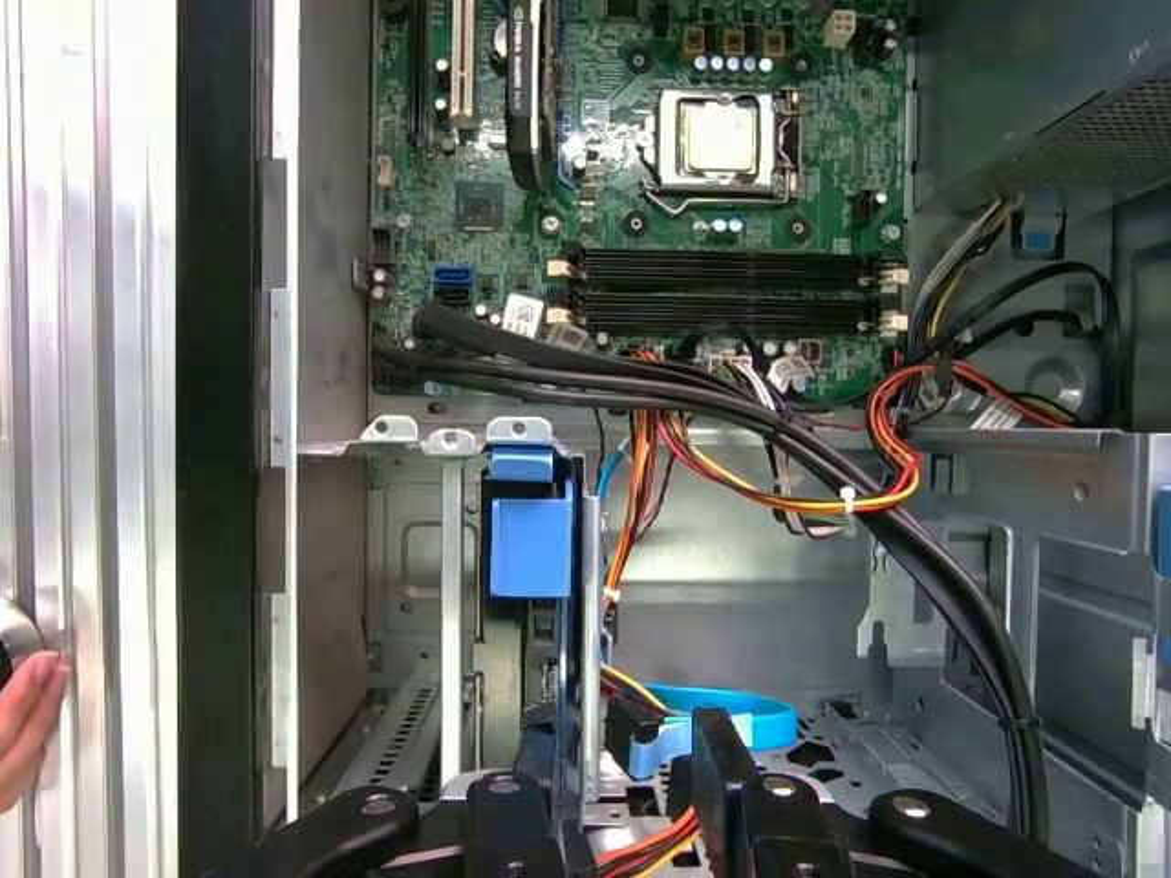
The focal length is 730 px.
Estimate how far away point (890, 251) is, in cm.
33.4
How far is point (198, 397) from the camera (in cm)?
17.2
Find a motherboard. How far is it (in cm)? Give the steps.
Pixel: (665, 178)
Edges: (373, 196), (903, 201)
Apparent size = sqrt((903 - 373)^2 + (201 - 196)^2) = 530 px
Actual size: about 24.4 cm
Distance = focal length * actual size / apparent size = 730 * 24.4 / 530 = 33.6 cm
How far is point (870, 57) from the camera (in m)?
0.332
